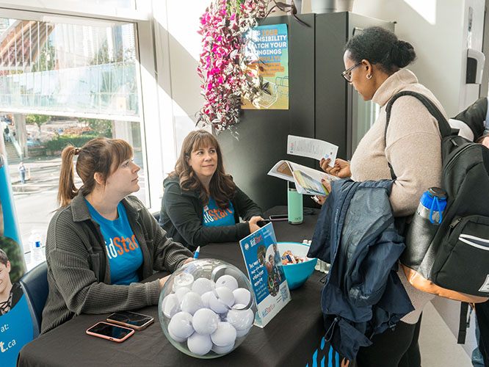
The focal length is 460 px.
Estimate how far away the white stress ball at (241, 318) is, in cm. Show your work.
Edges: (232, 308), (249, 330)
Actual size ≈ 7.4 cm
Size in pixels = √((249 − 232)² + (330 − 308)²) = 28 px
Depth = focal length × actual size / size in pixels = 460 × 7.4 / 28 = 121.6 cm
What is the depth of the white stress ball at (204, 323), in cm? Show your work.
Edges: (191, 321), (220, 321)
Actual size ≈ 7.3 cm
Size in pixels = 220 − 191 = 29 px
Depth = focal length × actual size / size in pixels = 460 × 7.3 / 29 = 115.8 cm
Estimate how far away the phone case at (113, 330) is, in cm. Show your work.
Edges: (90, 326), (130, 337)
Actual size ≈ 12.4 cm
Size in pixels = √((130 − 90)² + (337 − 326)²) = 41 px
Depth = focal length × actual size / size in pixels = 460 × 12.4 / 41 = 139.1 cm
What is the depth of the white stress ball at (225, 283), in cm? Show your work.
Edges: (215, 281), (238, 285)
Actual size ≈ 6.5 cm
Size in pixels = √((238 − 215)² + (285 − 281)²) = 23 px
Depth = focal length × actual size / size in pixels = 460 × 6.5 / 23 = 130.0 cm
